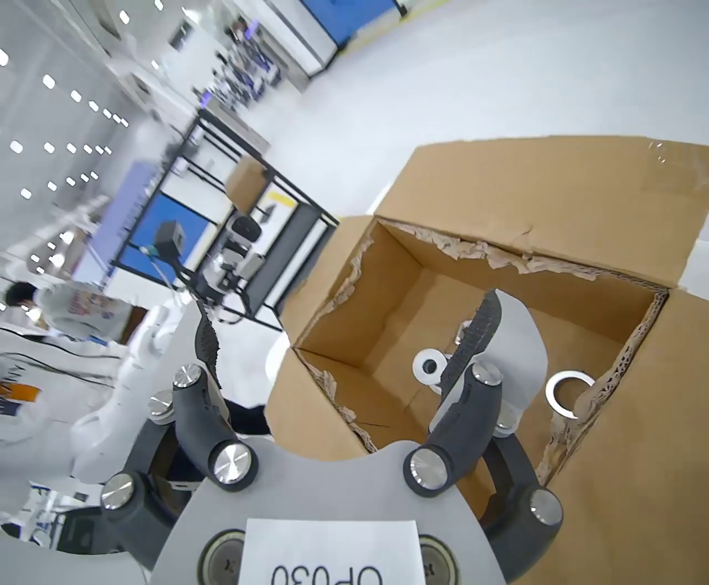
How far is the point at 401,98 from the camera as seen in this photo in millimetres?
2065

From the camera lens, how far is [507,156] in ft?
0.87

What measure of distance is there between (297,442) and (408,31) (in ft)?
11.75

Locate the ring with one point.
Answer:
[570, 390]

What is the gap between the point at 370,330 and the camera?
46.1 cm

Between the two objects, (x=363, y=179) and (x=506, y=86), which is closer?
(x=506, y=86)

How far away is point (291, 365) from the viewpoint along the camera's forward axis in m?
0.38

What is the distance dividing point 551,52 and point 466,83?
1.591ft

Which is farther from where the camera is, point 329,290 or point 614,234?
point 329,290

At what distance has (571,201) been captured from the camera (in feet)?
0.67

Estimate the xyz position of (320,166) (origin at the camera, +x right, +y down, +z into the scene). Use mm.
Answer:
(-192, -1156, 2565)

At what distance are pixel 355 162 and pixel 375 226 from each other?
1.99 m

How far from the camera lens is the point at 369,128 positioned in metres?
2.23

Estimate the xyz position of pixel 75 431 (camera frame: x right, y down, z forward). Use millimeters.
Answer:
(-491, 271, 470)

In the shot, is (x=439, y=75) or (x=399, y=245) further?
(x=439, y=75)

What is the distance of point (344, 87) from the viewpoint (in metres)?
3.04

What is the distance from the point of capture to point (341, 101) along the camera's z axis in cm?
292.4

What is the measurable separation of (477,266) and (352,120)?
2.71m
